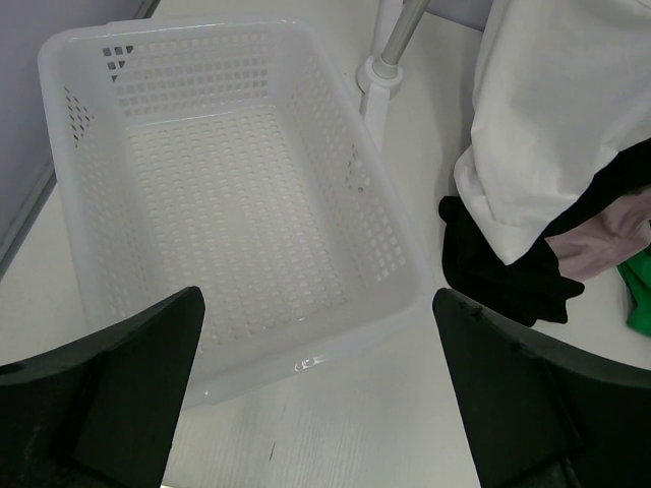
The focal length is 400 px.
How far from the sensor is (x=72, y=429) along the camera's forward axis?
0.240 feet

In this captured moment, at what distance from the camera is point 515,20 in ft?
1.362

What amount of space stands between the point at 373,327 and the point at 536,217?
246 mm

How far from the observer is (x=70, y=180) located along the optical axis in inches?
11.83

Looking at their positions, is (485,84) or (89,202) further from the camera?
(485,84)

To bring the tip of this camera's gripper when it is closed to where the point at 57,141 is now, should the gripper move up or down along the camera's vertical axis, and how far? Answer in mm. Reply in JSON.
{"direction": "up", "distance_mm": 103}

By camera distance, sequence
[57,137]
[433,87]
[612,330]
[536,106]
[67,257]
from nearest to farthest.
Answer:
[57,137] < [67,257] < [536,106] < [612,330] < [433,87]

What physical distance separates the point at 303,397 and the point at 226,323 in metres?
0.103

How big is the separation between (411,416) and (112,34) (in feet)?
1.523

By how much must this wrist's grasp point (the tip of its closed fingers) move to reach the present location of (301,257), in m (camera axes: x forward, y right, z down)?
(0.280, -0.026, -0.009)

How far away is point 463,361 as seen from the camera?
0.403 ft

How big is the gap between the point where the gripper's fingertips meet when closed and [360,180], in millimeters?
253

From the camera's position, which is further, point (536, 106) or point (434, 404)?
point (536, 106)

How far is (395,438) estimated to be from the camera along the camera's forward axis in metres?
0.384

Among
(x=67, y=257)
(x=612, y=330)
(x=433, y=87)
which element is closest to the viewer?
(x=67, y=257)

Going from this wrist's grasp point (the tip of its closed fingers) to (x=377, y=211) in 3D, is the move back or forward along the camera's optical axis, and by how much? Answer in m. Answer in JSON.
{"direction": "forward", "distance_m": 0.223}

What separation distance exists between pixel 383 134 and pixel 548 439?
481 millimetres

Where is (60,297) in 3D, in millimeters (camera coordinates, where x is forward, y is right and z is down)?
(369, -250, 47)

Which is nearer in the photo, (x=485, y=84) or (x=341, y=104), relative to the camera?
(x=341, y=104)

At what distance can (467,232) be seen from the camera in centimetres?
44.6

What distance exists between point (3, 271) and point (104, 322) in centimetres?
18.6

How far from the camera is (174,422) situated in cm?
12.3

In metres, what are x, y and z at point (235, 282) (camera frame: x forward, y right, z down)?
(0.403, -0.093, 0.035)

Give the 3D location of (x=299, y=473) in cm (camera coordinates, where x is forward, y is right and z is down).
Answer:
(35.6, -2.5, 20.4)

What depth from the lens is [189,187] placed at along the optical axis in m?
0.431

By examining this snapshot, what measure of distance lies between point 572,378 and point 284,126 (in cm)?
45.7

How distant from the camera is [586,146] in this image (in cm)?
41.5
